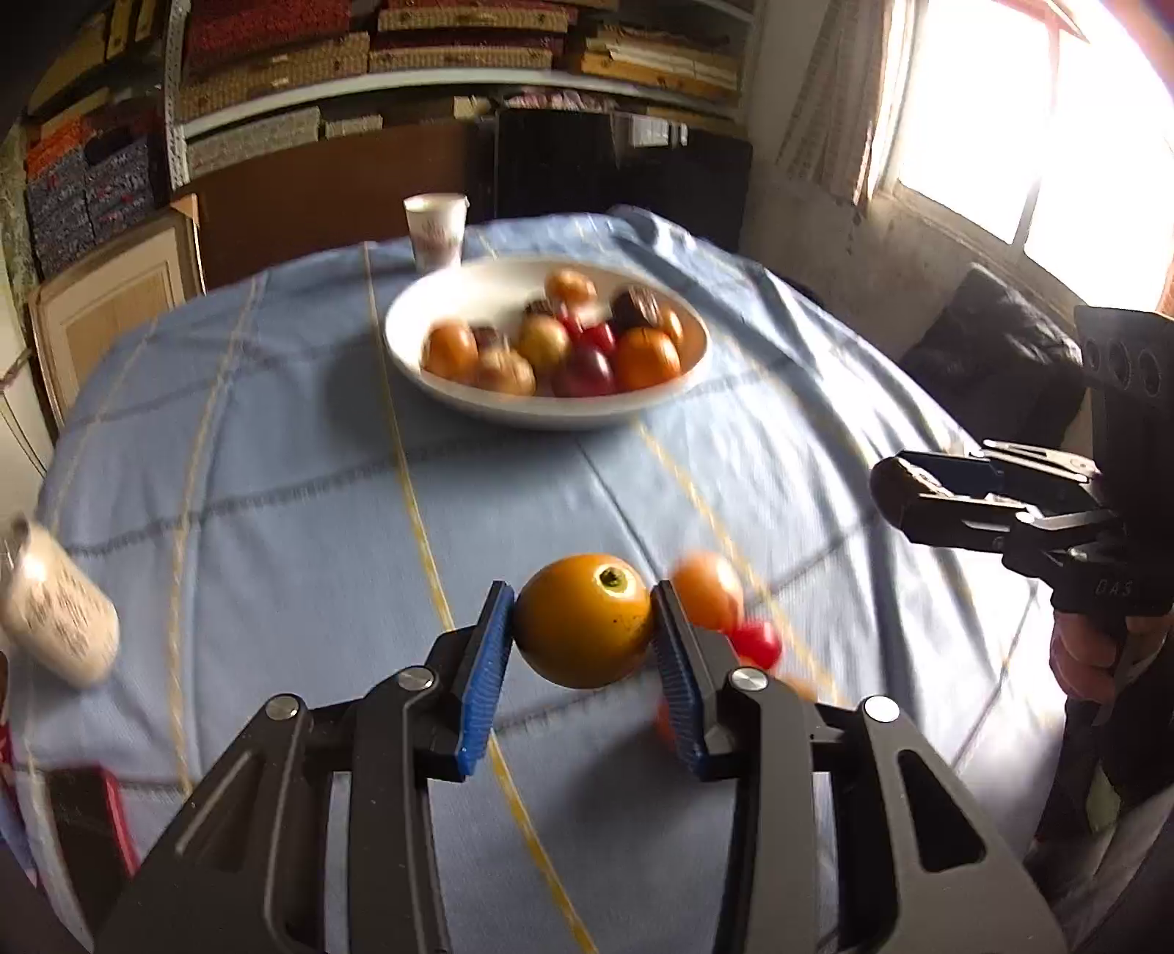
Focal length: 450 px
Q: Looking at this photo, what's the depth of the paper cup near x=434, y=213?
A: The photo places the paper cup near x=434, y=213 at a depth of 40.5 cm.
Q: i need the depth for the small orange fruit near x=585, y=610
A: From where the picture was taken, the small orange fruit near x=585, y=610 is about 10.4 cm away.
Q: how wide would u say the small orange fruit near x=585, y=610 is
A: Edge to edge, the small orange fruit near x=585, y=610 spans 3.5 cm.
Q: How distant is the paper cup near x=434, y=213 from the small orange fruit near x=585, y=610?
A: The small orange fruit near x=585, y=610 and the paper cup near x=434, y=213 are 46.8 cm apart.
